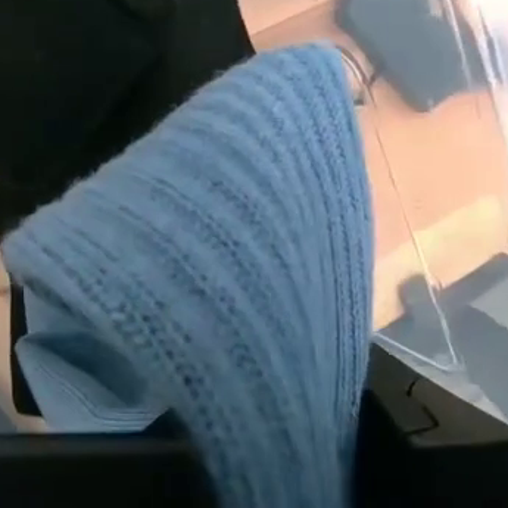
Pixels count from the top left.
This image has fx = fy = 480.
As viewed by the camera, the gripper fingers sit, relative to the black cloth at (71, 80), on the right.
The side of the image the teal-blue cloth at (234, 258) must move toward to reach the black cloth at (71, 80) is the left.
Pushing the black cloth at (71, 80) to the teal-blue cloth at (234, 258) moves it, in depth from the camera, closer
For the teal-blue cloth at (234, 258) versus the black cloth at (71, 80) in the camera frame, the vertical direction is down.
